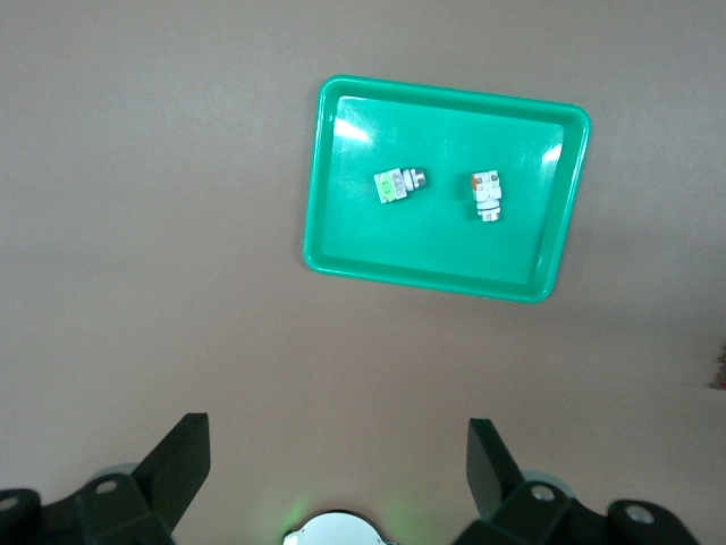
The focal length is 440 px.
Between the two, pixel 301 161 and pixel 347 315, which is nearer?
pixel 301 161

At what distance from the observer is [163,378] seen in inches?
26.70

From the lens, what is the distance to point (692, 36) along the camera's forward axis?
521 mm

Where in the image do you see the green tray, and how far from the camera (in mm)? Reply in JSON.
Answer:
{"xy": [329, 172], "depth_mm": 586}

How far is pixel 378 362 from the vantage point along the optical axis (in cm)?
65.0

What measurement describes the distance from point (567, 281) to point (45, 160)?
2.433 ft

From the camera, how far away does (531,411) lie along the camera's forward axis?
65.5cm

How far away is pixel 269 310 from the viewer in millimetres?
640

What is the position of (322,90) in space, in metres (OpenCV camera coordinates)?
(-0.054, -0.231, 0.540)

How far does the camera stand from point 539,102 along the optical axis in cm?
53.2

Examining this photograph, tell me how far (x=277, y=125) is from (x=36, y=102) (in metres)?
0.328

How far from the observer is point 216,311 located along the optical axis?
64.6cm

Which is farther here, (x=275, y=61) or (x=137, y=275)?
(x=137, y=275)

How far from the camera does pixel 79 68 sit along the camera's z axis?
0.573 meters

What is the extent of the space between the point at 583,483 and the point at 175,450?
73.3cm

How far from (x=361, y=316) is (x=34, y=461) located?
61.2cm

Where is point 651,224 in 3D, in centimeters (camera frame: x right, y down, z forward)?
(37.8, -7.0, 57.8)

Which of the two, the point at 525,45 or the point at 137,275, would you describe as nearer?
the point at 525,45
